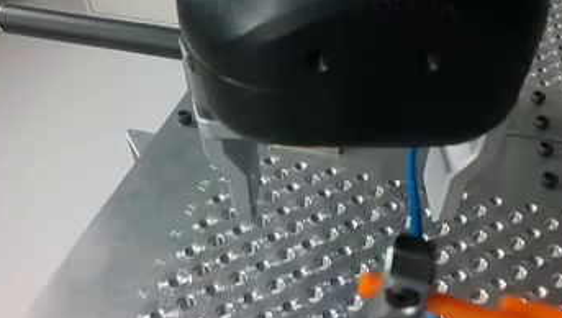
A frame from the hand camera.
Determine whether pixel 377,172 or pixel 439,253 is closer to the camera. -> pixel 439,253
Check whether the distance from the camera to pixel 92,171 is below 60 cm. (yes/no) -> No
From where the camera stands, is pixel 546,190 or pixel 97,136 closer? -> pixel 546,190
